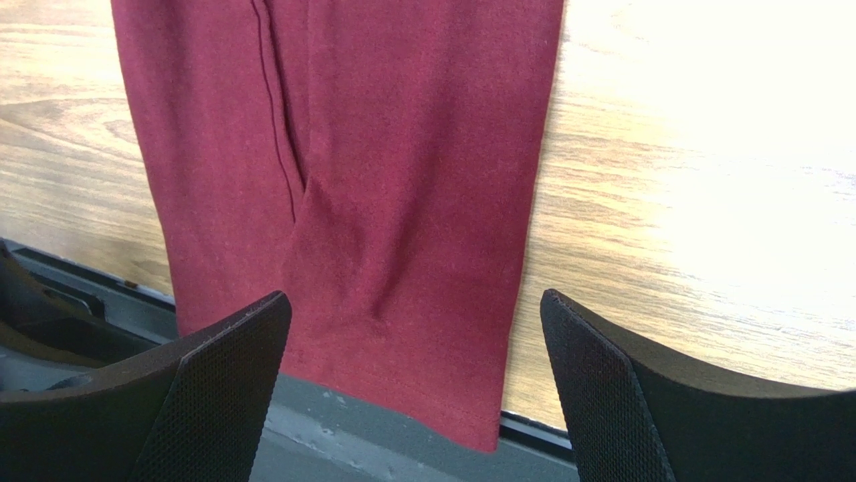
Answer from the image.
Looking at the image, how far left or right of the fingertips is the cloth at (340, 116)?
38 mm to the left.
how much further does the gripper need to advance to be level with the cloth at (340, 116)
102 mm.
